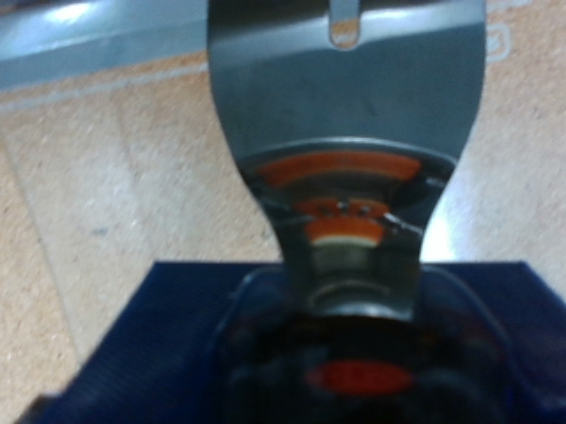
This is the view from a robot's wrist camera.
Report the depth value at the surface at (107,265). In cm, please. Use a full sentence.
The depth at the surface at (107,265) is 26 centimetres.

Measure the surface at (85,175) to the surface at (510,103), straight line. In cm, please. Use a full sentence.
Between the surface at (85,175) and the surface at (510,103), the distance is 19 centimetres.

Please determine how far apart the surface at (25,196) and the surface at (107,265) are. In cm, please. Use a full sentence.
The 3D distance between the surface at (25,196) and the surface at (107,265) comes to 5 centimetres.

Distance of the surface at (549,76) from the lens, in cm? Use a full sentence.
The distance from the camera to the surface at (549,76) is 24 centimetres.

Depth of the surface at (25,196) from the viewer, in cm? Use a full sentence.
The surface at (25,196) sits 25 centimetres from the camera.

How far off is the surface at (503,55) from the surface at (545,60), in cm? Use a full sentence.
The Euclidean distance from the surface at (545,60) to the surface at (503,55) measures 2 centimetres.

